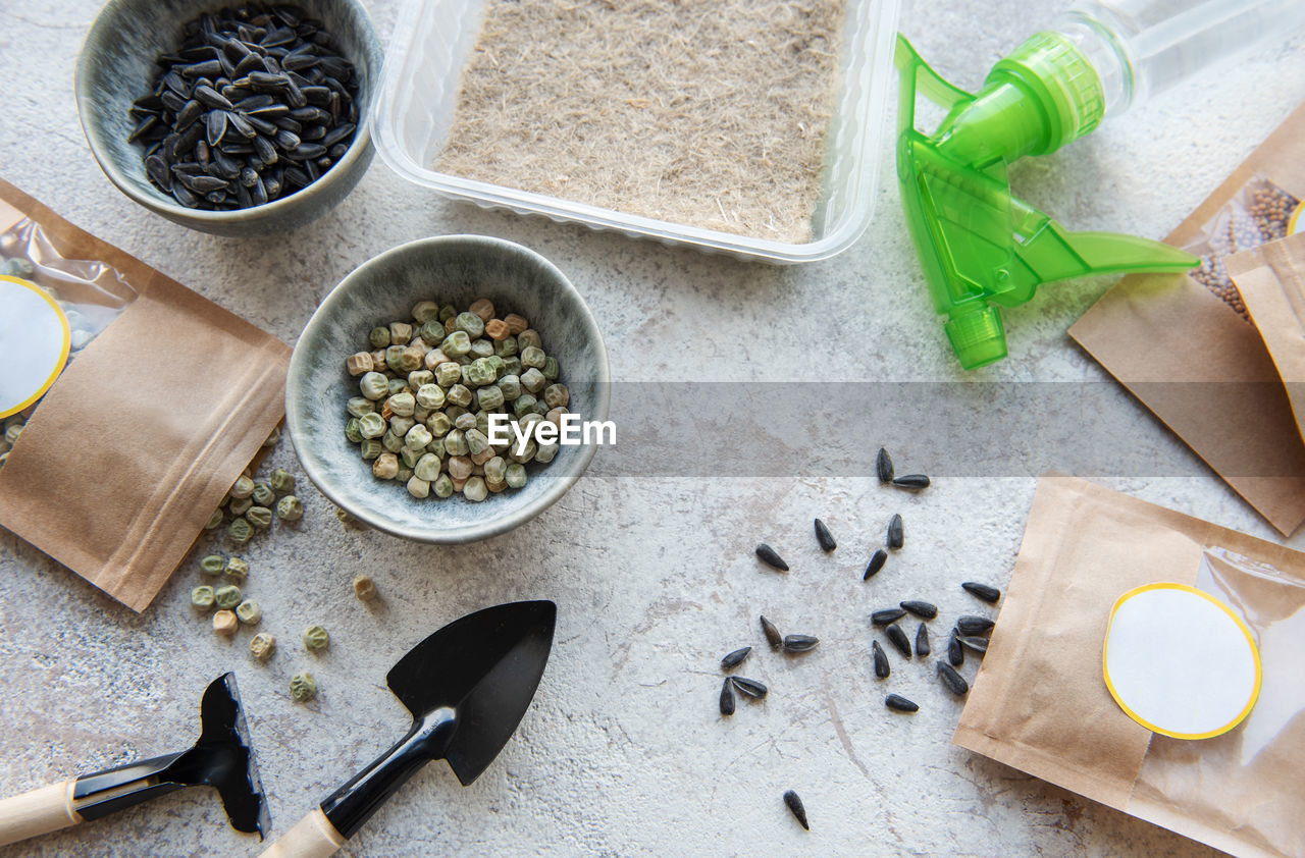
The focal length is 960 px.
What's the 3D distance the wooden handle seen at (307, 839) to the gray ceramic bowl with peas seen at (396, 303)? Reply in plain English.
Estimated: 0.162 meters.
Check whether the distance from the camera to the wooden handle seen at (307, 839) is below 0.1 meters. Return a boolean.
false
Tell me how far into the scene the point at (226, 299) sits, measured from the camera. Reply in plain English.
Somewhere near 0.330 meters.
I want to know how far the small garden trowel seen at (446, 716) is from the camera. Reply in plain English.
The small garden trowel seen at (446, 716) sits about 0.299 meters away.
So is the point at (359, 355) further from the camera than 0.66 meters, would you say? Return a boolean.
false
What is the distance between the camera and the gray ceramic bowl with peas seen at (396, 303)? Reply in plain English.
0.299 meters.
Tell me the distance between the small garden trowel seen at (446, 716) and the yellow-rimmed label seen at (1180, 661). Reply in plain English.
Approximately 0.231 meters.
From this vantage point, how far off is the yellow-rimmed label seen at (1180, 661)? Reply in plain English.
I'd estimate 0.301 meters.
